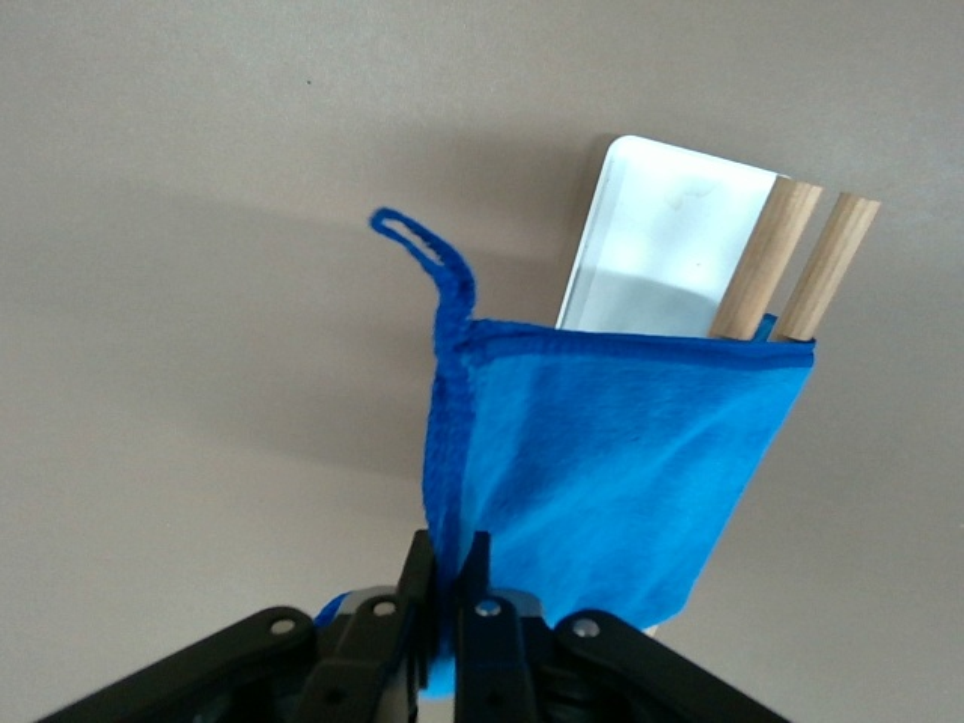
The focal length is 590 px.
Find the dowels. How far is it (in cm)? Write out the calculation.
Location: (761, 258)
Endpoints: (731, 336), (800, 183)
Size in pixels = sqrt((800 - 731)^2 + (336 - 183)^2) = 168 px
Real size: about 5.5 cm
Depth = focal length * real size / size in pixels = 590 * 5.5 / 168 = 19.3 cm
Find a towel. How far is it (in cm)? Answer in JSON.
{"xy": [604, 467], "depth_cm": 21.7}
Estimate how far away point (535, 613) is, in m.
0.12
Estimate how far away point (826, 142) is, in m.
0.31
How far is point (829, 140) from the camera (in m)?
0.31
